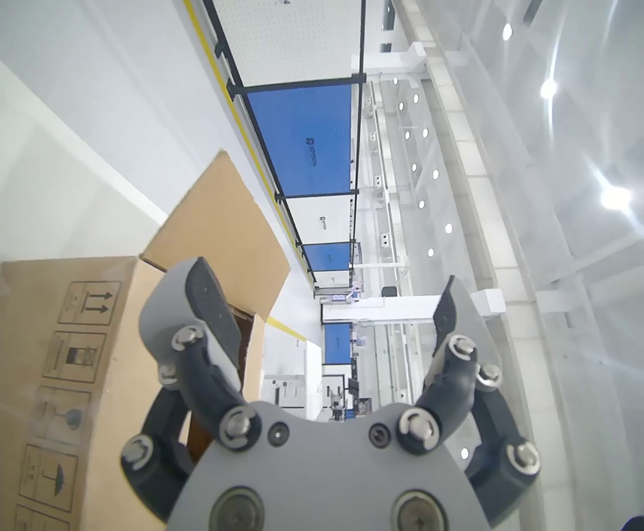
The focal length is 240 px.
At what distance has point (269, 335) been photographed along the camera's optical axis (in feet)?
9.722

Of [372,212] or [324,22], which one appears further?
[372,212]

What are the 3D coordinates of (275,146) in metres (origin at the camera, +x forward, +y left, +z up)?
(2.554, 0.565, 1.283)

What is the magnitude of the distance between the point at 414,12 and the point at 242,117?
6.948 m

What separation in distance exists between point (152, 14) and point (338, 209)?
2.730 m

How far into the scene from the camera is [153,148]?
1187mm

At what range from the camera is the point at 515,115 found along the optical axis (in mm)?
4019

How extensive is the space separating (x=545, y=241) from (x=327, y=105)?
4.123 meters

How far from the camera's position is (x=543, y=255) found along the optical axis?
3.922m

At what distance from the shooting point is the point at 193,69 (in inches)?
60.94

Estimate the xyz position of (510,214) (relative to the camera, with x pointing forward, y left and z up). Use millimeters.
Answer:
(4510, -3498, 968)

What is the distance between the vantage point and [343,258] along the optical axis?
5060mm

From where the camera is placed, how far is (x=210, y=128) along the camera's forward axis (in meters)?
1.742

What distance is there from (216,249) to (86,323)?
12.9 cm

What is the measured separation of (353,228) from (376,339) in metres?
4.159

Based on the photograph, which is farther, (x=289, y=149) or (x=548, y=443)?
(x=548, y=443)

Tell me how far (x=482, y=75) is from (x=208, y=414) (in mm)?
6752

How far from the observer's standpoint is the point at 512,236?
4436mm

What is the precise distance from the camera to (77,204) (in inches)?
10.58

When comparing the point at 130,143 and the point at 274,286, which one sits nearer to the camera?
the point at 274,286

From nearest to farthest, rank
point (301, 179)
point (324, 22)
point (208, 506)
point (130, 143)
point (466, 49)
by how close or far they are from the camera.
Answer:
point (208, 506)
point (130, 143)
point (324, 22)
point (301, 179)
point (466, 49)

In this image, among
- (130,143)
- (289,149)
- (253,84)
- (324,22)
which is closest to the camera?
(130,143)

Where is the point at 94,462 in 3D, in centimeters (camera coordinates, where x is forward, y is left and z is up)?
(14.1, 15.4, -12.9)
